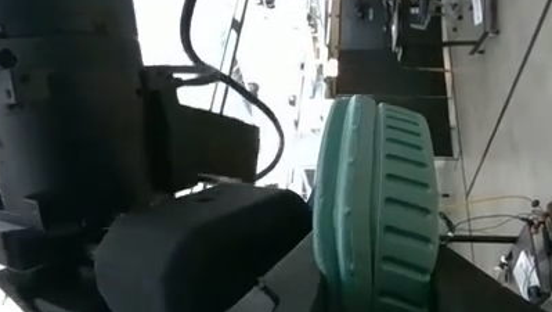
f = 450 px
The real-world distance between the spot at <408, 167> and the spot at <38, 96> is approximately 0.123 meters.
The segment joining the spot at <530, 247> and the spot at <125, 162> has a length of 3.201 meters.
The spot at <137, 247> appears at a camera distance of 0.124 meters.
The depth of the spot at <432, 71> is 5.029 meters.
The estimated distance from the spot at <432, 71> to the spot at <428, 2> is 0.790 meters.
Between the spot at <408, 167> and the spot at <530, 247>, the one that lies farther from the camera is the spot at <530, 247>.
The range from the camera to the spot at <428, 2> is 4.622 meters.
